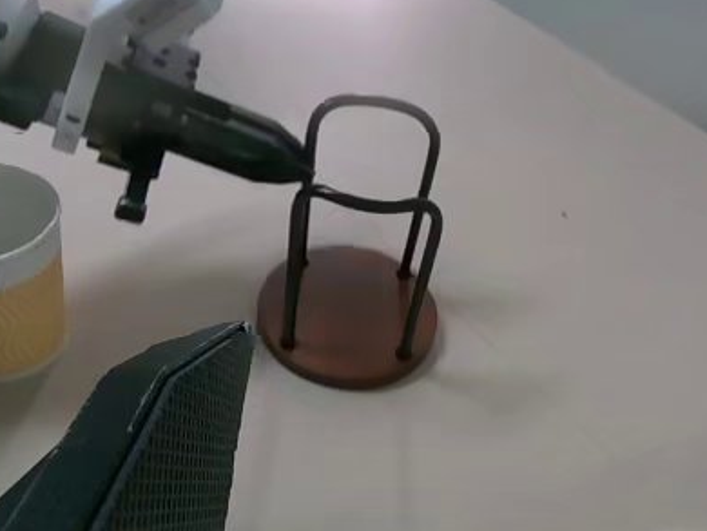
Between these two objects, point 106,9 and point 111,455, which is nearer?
point 111,455

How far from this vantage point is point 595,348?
439 mm

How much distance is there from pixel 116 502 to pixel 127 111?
29.1cm

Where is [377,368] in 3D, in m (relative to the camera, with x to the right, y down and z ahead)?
(0.014, 0.057, 0.397)

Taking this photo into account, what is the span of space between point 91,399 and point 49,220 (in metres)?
0.307

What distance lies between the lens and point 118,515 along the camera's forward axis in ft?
0.211

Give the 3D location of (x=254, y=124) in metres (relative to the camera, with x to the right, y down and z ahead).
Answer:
(-0.046, -0.068, 0.352)

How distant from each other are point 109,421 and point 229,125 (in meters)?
0.286

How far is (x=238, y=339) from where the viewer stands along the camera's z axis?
0.098 m

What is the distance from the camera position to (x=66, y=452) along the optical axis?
0.227 feet

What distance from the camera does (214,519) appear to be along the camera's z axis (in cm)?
8.8

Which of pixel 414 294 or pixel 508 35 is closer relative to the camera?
pixel 414 294

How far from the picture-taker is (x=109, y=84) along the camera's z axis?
1.064ft

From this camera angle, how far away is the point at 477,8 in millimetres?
870

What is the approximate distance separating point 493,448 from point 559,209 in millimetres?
235

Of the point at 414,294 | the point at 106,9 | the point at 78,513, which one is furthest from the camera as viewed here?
the point at 414,294

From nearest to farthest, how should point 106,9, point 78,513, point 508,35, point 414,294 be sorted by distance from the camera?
point 78,513 → point 106,9 → point 414,294 → point 508,35

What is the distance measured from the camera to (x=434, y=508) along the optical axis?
0.346m

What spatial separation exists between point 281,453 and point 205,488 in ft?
0.925

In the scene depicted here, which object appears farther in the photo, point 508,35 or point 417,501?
point 508,35

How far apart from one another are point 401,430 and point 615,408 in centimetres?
13.1

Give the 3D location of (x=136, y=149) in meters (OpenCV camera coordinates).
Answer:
(-0.099, -0.053, 0.345)

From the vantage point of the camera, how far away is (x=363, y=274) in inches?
17.83
